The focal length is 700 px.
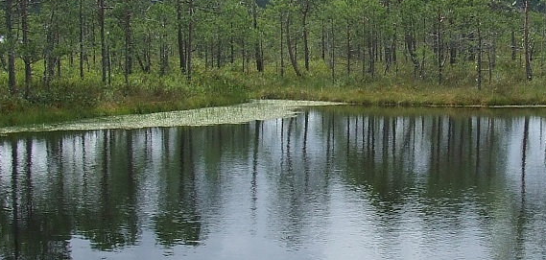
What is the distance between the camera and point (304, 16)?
206ft

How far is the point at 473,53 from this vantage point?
56.1m

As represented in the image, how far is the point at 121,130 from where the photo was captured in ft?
107

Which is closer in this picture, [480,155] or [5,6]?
[480,155]

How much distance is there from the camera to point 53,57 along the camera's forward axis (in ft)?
147

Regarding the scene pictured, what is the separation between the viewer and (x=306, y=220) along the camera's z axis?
16121 mm

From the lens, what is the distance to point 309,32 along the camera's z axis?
226 feet

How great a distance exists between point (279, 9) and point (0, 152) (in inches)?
1545

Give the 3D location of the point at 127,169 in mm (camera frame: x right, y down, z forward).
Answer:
(-4384, 1192, 22578)

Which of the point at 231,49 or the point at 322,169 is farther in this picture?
the point at 231,49

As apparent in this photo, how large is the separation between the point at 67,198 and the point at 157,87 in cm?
2492

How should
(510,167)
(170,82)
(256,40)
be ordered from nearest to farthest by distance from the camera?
(510,167) → (170,82) → (256,40)

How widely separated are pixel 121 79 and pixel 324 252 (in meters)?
36.0

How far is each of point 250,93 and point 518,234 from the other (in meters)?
38.2

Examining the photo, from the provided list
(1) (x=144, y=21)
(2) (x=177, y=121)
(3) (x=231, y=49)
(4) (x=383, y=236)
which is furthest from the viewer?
(3) (x=231, y=49)

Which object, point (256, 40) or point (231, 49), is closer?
point (256, 40)

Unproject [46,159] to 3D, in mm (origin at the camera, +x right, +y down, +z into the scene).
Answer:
(-7284, 949, 24462)

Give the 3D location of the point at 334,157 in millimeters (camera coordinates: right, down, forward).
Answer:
(2209, 989, 24945)

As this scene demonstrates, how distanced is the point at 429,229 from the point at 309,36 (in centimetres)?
6469

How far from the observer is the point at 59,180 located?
68.1ft

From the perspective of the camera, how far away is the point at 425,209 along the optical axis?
16710 millimetres

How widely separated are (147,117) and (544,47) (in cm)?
3469

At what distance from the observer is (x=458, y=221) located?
15545mm
